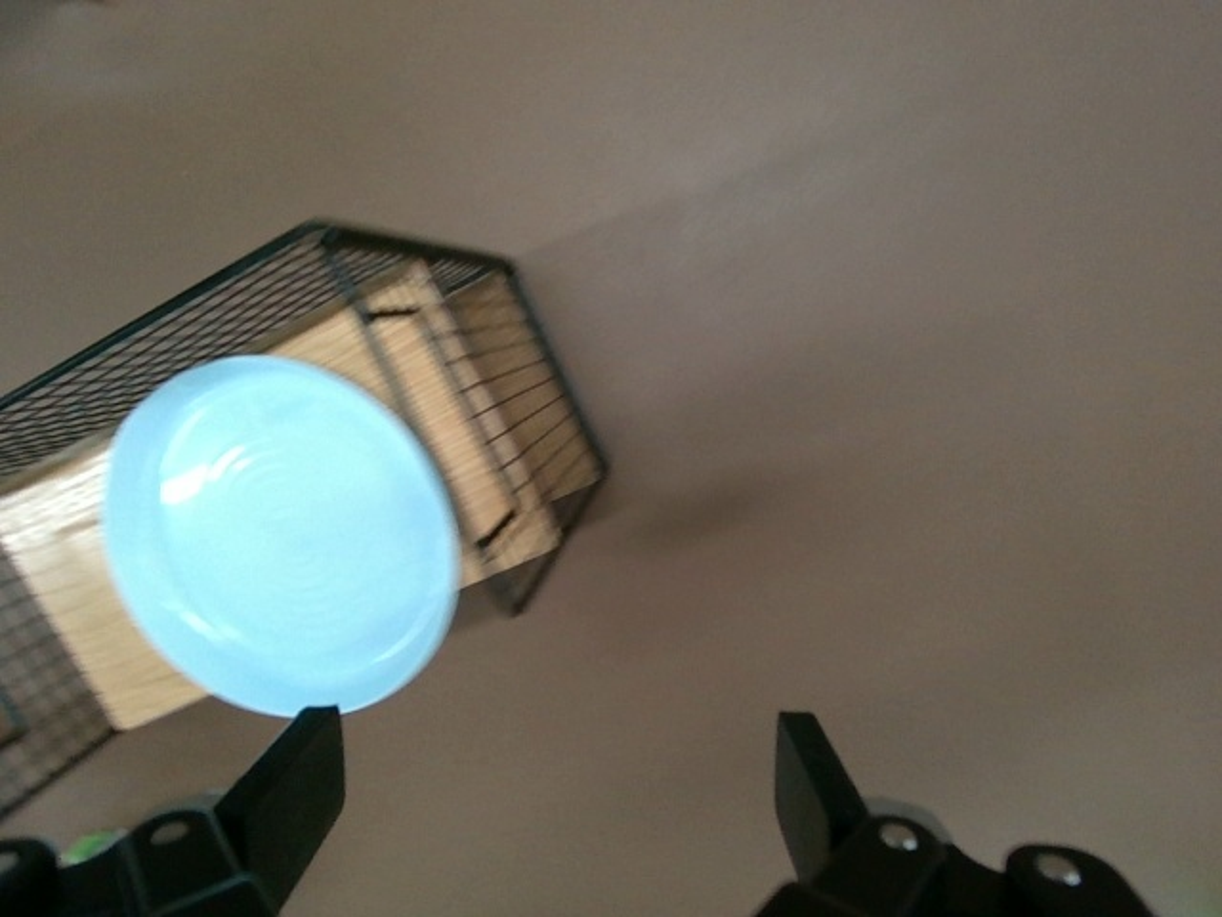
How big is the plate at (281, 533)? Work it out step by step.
Actual span ≈ 15.4 cm
Edges: (281, 358), (281, 715)
Span in pixels = 715 - 358 = 357 px
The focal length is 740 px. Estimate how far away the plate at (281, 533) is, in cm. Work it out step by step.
Distance from the camera = focal length * actual span / span in pixels = 740 * 15.4 / 357 = 31.9 cm
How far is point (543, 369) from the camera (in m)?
0.49
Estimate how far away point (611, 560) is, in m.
0.53
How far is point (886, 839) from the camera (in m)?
0.10
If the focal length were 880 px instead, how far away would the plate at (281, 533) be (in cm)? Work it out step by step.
Distance from the camera = focal length * actual span / span in pixels = 880 * 15.4 / 357 = 38.0 cm
